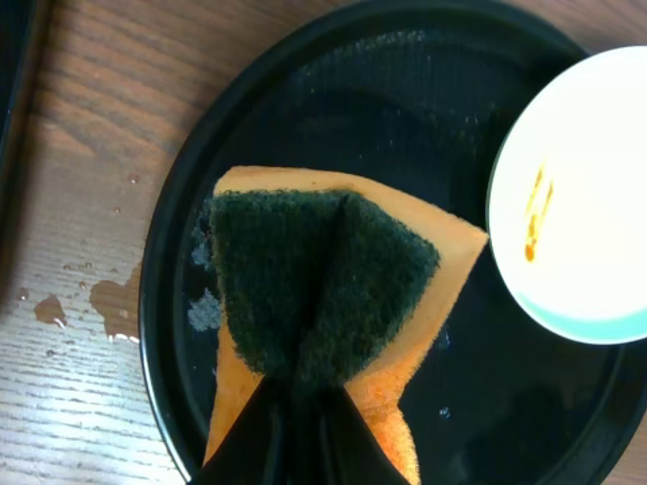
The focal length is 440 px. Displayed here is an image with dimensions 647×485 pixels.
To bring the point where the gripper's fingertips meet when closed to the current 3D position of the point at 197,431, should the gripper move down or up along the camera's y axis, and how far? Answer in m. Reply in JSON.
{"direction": "down", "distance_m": 0.068}

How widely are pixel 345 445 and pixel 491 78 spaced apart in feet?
0.904

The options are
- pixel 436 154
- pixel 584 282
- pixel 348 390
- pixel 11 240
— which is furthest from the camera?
pixel 584 282

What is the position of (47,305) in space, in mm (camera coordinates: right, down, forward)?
(-141, 32, 215)

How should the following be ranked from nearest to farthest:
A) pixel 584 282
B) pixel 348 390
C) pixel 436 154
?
1. pixel 348 390
2. pixel 436 154
3. pixel 584 282

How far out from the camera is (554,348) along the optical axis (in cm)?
31.5

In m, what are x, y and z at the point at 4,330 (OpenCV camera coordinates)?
(-0.160, 0.044, 0.209)

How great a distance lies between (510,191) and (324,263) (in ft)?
0.742

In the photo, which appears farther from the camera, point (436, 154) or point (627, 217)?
point (627, 217)

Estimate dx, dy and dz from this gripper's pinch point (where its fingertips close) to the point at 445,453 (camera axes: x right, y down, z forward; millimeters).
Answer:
(87, 106, 198)

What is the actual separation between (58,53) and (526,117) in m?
0.259

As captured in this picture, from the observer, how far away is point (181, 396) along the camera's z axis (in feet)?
0.750

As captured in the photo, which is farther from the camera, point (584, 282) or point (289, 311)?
point (584, 282)

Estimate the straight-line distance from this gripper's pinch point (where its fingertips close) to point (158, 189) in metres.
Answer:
0.169

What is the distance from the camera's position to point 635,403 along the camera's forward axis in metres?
0.327

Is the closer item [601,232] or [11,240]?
[11,240]

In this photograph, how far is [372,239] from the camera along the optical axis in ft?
0.283

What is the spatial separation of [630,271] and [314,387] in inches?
12.52

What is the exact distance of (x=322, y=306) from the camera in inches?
3.50

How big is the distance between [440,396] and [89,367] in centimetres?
21.3

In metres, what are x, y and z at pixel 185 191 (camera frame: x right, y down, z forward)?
(-0.070, -0.025, 0.217)

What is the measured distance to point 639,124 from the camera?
0.990 feet

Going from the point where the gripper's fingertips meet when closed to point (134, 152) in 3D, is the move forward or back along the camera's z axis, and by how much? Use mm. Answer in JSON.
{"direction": "forward", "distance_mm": 129}

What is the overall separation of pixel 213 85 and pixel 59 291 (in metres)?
0.135

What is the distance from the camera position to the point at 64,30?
8.23 inches

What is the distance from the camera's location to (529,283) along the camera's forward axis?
29.4 cm

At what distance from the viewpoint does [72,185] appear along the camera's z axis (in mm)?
215
